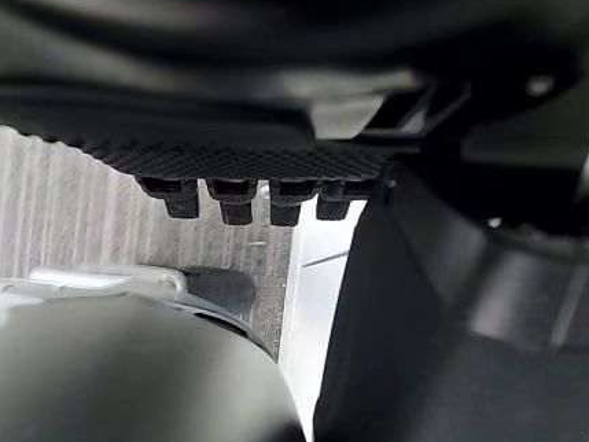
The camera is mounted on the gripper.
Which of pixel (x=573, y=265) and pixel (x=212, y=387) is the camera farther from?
pixel (x=212, y=387)
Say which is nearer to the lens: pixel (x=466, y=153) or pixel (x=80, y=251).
pixel (x=466, y=153)
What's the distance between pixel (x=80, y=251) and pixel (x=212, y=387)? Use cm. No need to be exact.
57 centimetres
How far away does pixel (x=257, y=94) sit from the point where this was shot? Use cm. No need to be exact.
5 centimetres
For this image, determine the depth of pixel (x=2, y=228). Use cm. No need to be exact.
55 centimetres
